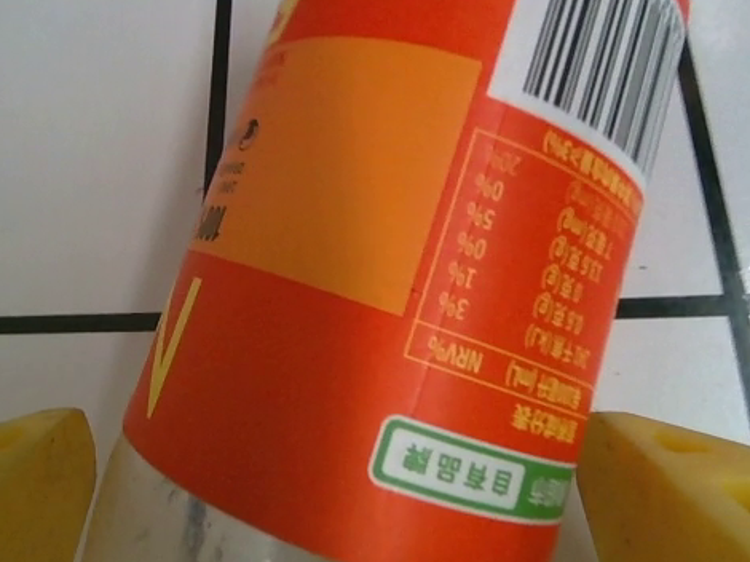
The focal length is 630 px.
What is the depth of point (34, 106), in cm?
15.0
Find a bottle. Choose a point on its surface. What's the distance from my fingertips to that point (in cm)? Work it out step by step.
Where the fingertips would meet: pixel (335, 442), depth ≈ 9.4 cm
Bottle: pixel (358, 409), depth ≈ 6.3 cm
Ahead = object depth − fingertip depth = 6.3 − 9.4 = -3.1 cm
Right of the fingertips ≈ 0.2 cm
Down from the fingertips ≈ -1.5 cm
Distance = √(ahead² + right² + down²) = √((-3.1)² + 0.2² + (-1.5)²) = 3.4 cm
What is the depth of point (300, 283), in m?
0.067
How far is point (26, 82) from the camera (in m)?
0.153
